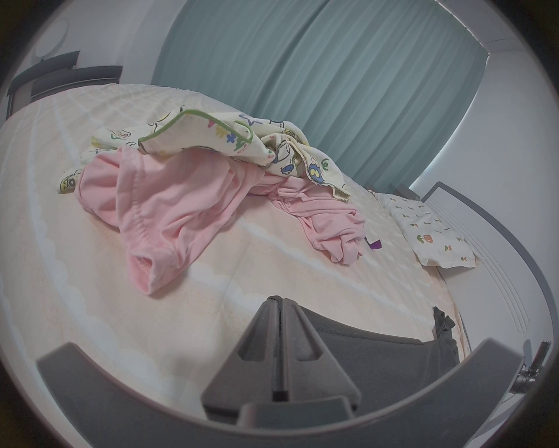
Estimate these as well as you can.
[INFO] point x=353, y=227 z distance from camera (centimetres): 19
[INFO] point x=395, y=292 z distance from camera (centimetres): 23
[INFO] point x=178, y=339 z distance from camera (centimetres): 7
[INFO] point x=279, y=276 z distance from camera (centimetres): 14
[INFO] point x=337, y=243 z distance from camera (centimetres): 19
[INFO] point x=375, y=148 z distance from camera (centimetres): 109
